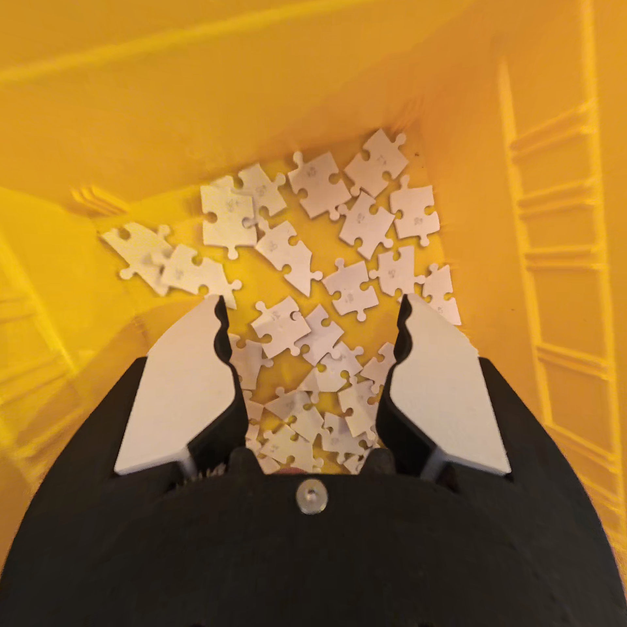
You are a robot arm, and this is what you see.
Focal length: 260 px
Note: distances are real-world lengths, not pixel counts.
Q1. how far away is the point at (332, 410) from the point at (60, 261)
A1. Approx. 0.155 meters.

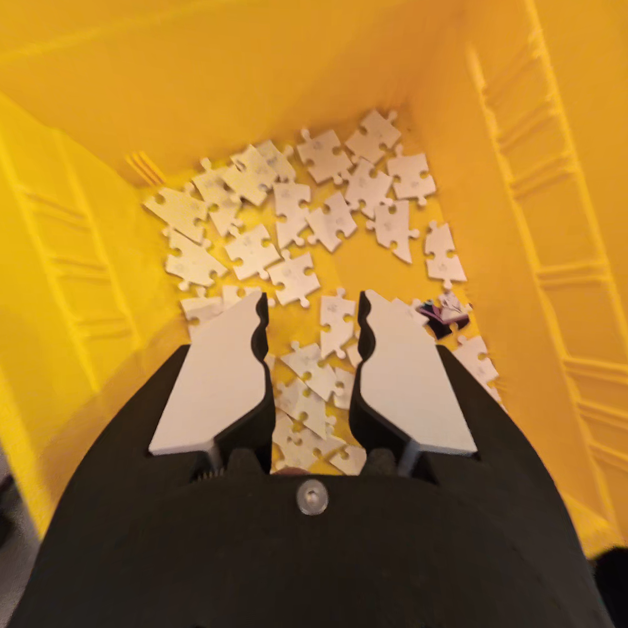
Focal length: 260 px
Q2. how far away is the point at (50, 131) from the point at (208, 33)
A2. Approx. 0.078 meters.

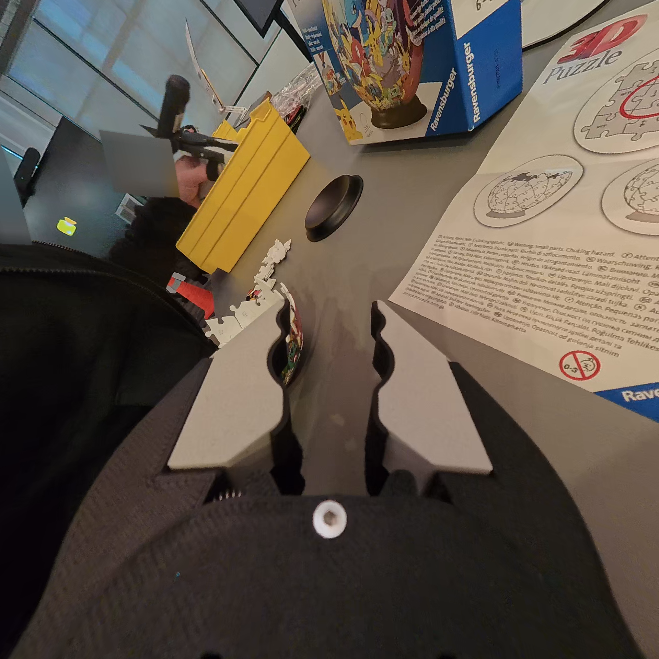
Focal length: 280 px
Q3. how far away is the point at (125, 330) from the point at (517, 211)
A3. Approx. 0.310 meters.

